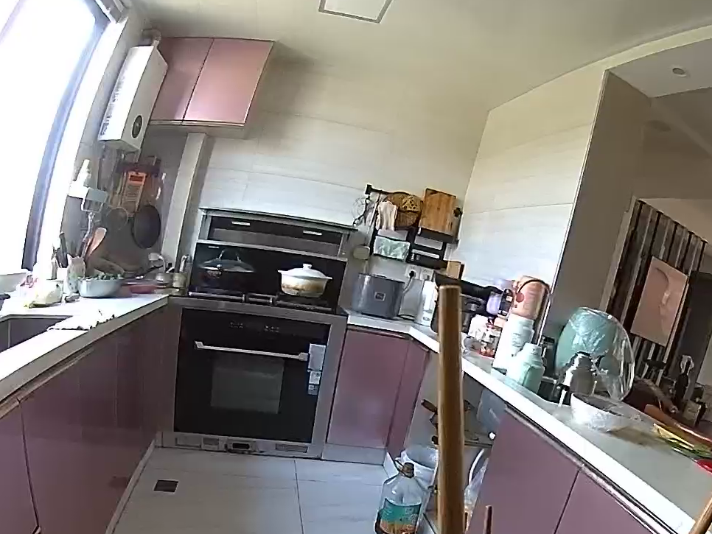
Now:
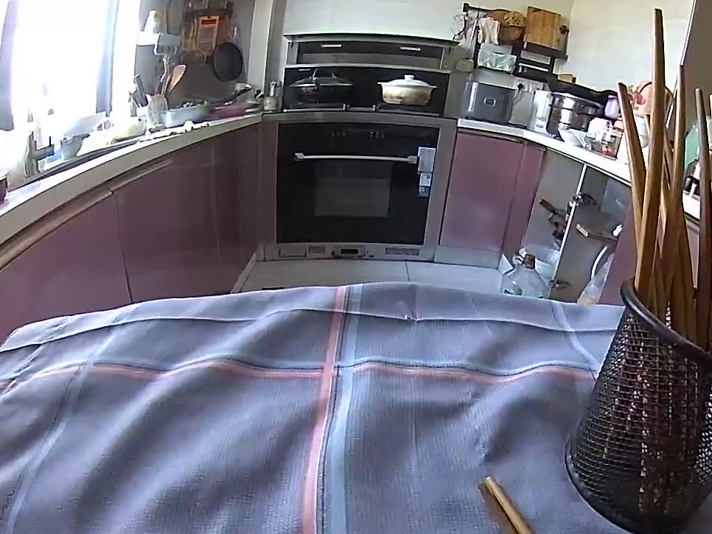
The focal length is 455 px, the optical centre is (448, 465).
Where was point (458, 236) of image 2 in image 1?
[346, 431]
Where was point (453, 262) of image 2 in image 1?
[340, 460]
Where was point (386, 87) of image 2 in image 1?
[285, 276]
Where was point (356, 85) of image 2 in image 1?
[258, 271]
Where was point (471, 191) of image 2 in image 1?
[358, 389]
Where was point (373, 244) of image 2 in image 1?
[263, 440]
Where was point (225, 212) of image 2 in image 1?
[126, 402]
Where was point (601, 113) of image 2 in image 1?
[483, 309]
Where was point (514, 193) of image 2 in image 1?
[399, 388]
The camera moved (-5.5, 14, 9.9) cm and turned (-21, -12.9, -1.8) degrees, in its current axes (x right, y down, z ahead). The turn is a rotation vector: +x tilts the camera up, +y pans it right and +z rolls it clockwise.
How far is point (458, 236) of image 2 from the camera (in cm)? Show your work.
In image 1: (346, 431)
Lens distortion: too large to triangulate
Depth ≈ 210.1 cm
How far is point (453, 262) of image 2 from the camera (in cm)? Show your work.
In image 1: (340, 460)
Lens distortion: too large to triangulate
Depth ≈ 220.4 cm
